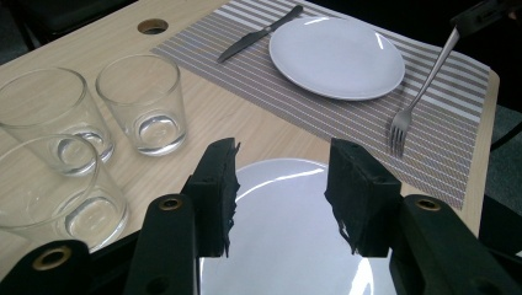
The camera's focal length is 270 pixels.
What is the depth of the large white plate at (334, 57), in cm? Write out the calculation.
Real size ≈ 19.7 cm
Edge pixels: (270, 52), (402, 64)
Size in the image = √((402 - 270)² + (64 - 52)²) = 133 px
Distance = focal length × real size / size in the image = 270 × 19.7 / 133 = 40.0 cm
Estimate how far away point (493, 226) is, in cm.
31.2
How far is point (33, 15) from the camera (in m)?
0.811
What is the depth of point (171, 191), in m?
0.271
